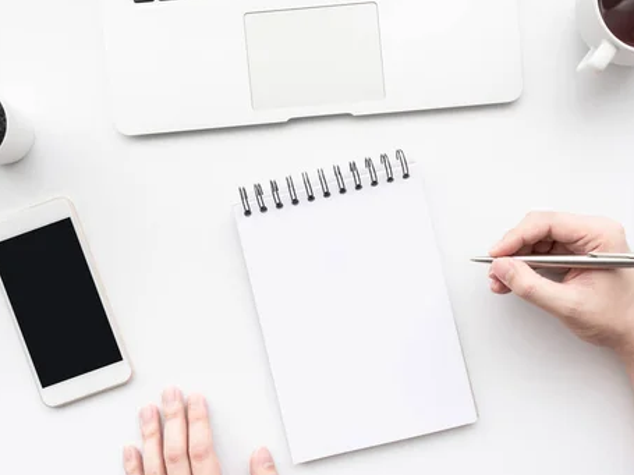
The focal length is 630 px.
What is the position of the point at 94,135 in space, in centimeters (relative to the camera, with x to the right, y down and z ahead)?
(-22, -10, 64)

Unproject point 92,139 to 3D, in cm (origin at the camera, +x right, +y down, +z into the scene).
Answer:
(-23, -10, 64)

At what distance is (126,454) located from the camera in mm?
636

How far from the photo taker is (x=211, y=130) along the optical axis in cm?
63

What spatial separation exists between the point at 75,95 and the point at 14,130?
7 cm

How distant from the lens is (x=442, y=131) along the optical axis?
2.08ft

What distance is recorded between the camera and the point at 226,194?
637 millimetres

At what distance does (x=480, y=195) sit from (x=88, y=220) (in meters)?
0.40

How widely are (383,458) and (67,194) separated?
16.5 inches

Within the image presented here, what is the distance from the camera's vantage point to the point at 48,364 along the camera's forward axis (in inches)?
25.1

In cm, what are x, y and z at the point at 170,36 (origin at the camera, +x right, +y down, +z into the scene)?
(-14, -19, 60)

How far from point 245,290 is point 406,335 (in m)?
0.17

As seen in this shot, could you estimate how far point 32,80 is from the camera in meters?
0.64

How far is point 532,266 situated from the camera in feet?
1.89

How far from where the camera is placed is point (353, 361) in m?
0.63

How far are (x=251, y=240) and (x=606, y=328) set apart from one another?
13.9 inches

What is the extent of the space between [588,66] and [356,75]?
215 mm

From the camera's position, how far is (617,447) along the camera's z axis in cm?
64
